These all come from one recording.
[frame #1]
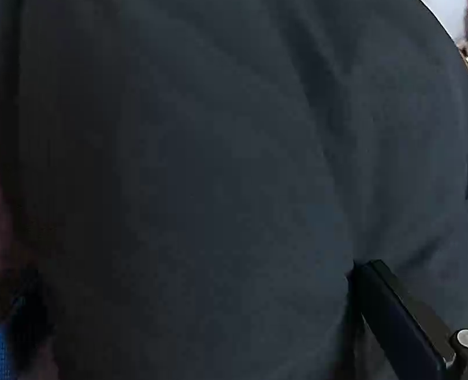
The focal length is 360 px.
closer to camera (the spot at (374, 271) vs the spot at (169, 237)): the spot at (169, 237)
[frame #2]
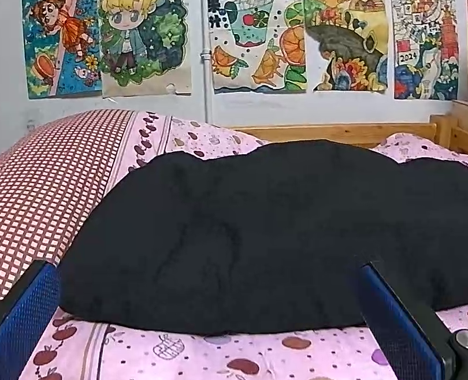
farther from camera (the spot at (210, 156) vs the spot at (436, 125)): the spot at (436, 125)
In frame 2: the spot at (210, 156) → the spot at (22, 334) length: 55.6 cm
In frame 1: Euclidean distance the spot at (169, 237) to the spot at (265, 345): 3.4 cm
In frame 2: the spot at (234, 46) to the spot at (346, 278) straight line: 80.3 cm
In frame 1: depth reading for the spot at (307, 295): 8.8 cm
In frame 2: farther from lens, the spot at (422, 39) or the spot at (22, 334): the spot at (422, 39)
